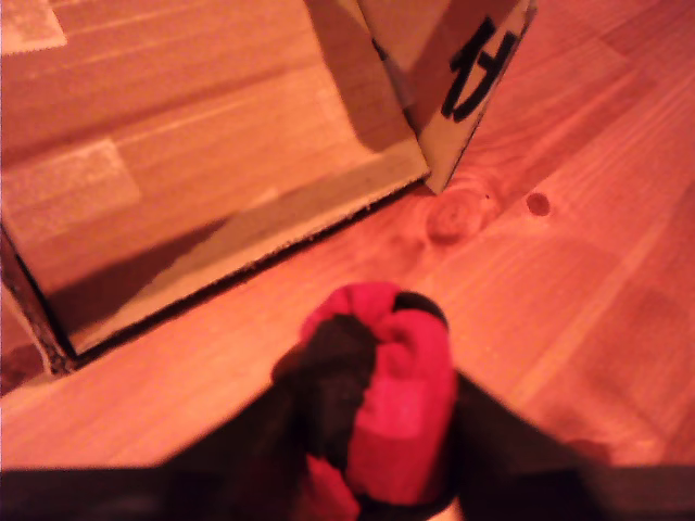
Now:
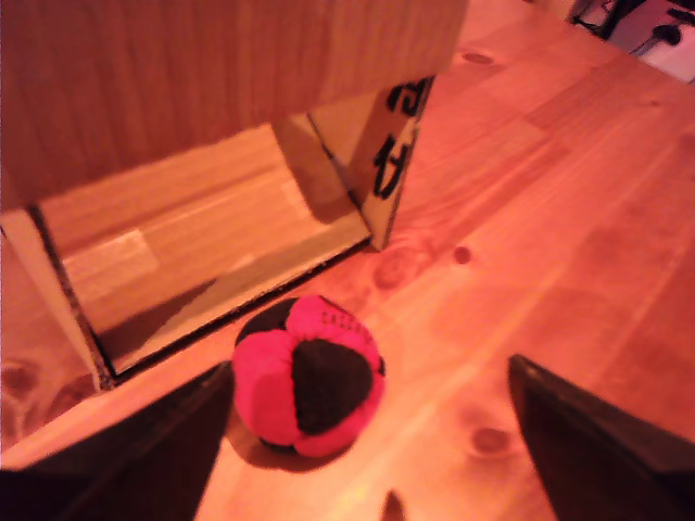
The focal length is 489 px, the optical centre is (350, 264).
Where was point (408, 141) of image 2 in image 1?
[517, 29]
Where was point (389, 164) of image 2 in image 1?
[477, 66]
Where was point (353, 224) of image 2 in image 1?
[409, 154]
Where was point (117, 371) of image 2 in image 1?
[78, 350]
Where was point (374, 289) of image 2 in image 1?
[427, 243]
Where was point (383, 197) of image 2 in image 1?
[458, 117]
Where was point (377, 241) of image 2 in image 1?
[437, 180]
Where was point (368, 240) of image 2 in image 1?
[424, 178]
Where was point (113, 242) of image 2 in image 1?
[72, 156]
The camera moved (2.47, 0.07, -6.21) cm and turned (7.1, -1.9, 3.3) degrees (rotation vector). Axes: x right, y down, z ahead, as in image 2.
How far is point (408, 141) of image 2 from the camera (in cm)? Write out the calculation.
Same point in image 1: (517, 29)
Lens distortion: small
With the camera's turn undone = (517, 29) rotated by (-7.1, 1.9, -3.3) degrees = (515, 88)
Shift in x = 515 - 408 = 107 px
Pixels from centre = 515 - 350 = 165 px
Depth = (focal length · move right - pixels from centre · move ahead) / shift = (489 · 2.47 - 165 · (-6.21)) / 107 = (1207.83 - (-1024.65)) / 107 = 2232.48 / 107 = 20.9 cm
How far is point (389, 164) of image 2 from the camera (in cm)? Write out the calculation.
Same point in image 1: (477, 66)
Lens distortion: small
With the camera's turn undone = (477, 66) rotated by (-7.1, 1.9, -3.3) degrees = (479, 125)
Shift in x = 479 - 389 = 90 px
Pixels from centre = 479 - 350 = 129 px
Depth = (focal length · move right - pixels from centre · move ahead) / shift = (489 · 2.47 - 129 · (-6.21)) / 90 = (1207.83 - (-801.09)) / 90 = 2008.92 / 90 = 22.3 cm
